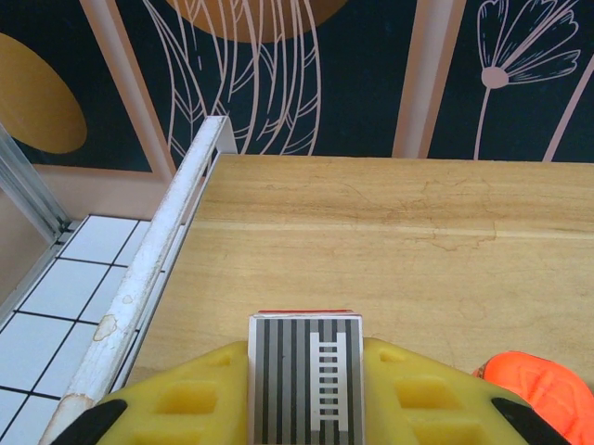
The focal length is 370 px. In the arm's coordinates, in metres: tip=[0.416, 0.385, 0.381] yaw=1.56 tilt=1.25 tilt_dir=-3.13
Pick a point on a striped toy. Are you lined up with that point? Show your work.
Striped toy: at (305, 356)
Where the gripper would land if lowered vertically: (304, 361)
Gap right in the picture ≈ 0.001 m
Gap up in the picture ≈ -0.005 m
Picture right, in the arm's axes = (cos(yaw), sin(yaw)) = (cos(1.56), sin(1.56)) = (0.011, 1.000)
Picture up, in the arm's axes = (-sin(yaw), cos(yaw)) = (-1.000, 0.011)
Move = gap right * picture right + gap up * picture up = 0.001 * (0.011, 1.000) + (-0.005) * (-1.000, 0.011) = (0.005, 0.001) m
New position = tip + move = (0.416, 0.385) + (0.005, 0.001) = (0.421, 0.386) m
Distance to move = sqrt(0.005^2 + 0.001^2) = 0.005 m
Lined up (within 0.02 m)? 0.005 < 0.02, so yes
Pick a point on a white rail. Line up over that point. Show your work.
White rail: at (153, 269)
Where the gripper would land if lowered vertically: (304, 361)
Gap right in the picture ≈ -0.052 m
Gap up in the picture ≈ 0.038 m
Picture right, in the arm's axes = (cos(yaw), sin(yaw)) = (cos(1.56), sin(1.56)) = (0.011, 1.000)
Picture up, in the arm's axes = (-sin(yaw), cos(yaw)) = (-1.000, 0.011)
Move = gap right * picture right + gap up * picture up = -0.052 * (0.011, 1.000) + 0.038 * (-1.000, 0.011) = (-0.039, -0.052) m
New position = tip + move = (0.416, 0.385) + (-0.039, -0.052) = (0.377, 0.333) m
Distance to move = sqrt((-0.039)^2 + (-0.052)^2) = 0.065 m
Lined up before moving (within 0.02 m)? 0.065 >= 0.02, so no
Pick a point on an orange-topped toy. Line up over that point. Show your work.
Orange-topped toy: at (529, 380)
Where the gripper would land if lowered vertically: (304, 361)
Gap right in the picture ≈ 0.053 m
Gap up in the picture ≈ -0.006 m
Picture right, in the arm's axes = (cos(yaw), sin(yaw)) = (cos(1.56), sin(1.56)) = (0.011, 1.000)
Picture up, in the arm's axes = (-sin(yaw), cos(yaw)) = (-1.000, 0.011)
Move = gap right * picture right + gap up * picture up = 0.053 * (0.011, 1.000) + (-0.006) * (-1.000, 0.011) = (0.007, 0.053) m
New position = tip + move = (0.416, 0.385) + (0.007, 0.053) = (0.423, 0.438) m
Distance to move = sqrt(0.007^2 + 0.053^2) = 0.053 m
Lined up before moving (within 0.02 m)? 0.053 >= 0.02, so no
